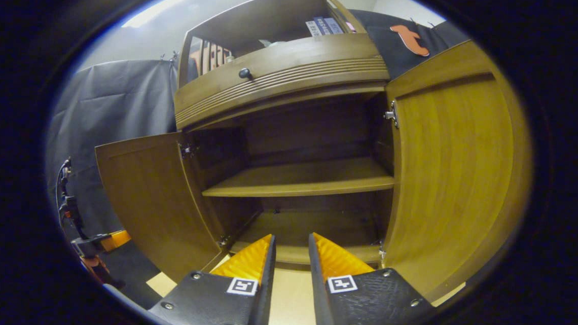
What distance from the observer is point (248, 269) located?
8.1 cm

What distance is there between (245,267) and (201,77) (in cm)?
44.8

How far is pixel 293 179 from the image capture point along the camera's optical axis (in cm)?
44.5

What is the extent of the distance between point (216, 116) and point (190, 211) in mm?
307

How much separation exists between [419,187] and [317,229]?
498 mm

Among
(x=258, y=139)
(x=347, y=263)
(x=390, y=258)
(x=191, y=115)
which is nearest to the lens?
(x=347, y=263)

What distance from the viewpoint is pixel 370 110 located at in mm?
428

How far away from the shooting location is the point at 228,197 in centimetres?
56.6

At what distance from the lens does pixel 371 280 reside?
0.054m

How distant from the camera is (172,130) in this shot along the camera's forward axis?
0.720 m

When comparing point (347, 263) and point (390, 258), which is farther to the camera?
point (390, 258)

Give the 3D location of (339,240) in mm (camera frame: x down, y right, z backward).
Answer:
(317, 184, -502)

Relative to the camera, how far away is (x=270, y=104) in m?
0.300

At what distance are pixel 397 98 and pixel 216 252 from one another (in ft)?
2.240

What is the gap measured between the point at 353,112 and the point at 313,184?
0.380 meters

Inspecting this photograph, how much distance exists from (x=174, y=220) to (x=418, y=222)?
0.528 meters

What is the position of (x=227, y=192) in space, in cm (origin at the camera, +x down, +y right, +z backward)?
(9.4, -17.2, -42.4)

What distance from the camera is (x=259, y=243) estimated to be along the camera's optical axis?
12.1 centimetres

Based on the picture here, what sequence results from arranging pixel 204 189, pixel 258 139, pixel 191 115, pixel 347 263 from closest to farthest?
pixel 347 263 → pixel 191 115 → pixel 204 189 → pixel 258 139

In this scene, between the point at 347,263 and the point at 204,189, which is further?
the point at 204,189

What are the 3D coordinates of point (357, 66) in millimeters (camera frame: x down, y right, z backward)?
(-197, 121, -226)

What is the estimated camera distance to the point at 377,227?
46.8 cm

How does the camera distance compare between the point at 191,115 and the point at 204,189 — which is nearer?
the point at 191,115
